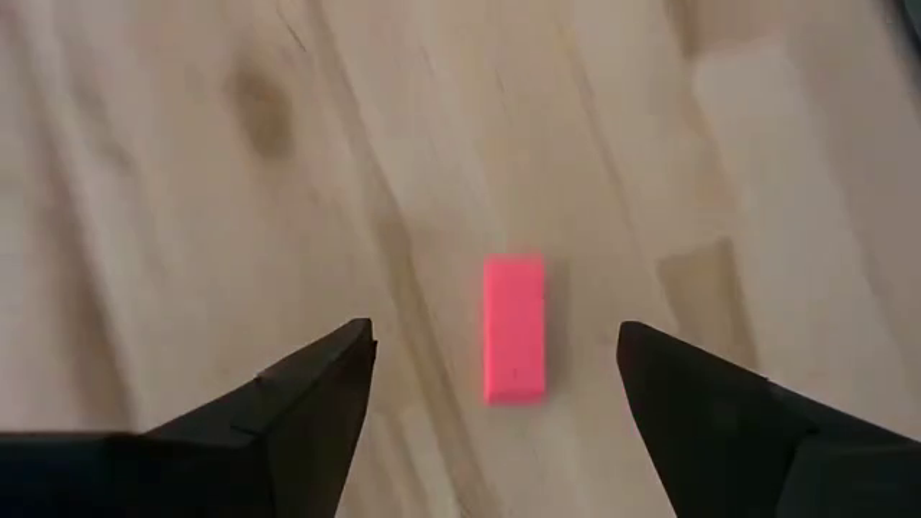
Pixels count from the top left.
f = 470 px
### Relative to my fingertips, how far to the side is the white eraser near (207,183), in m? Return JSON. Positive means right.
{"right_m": null}

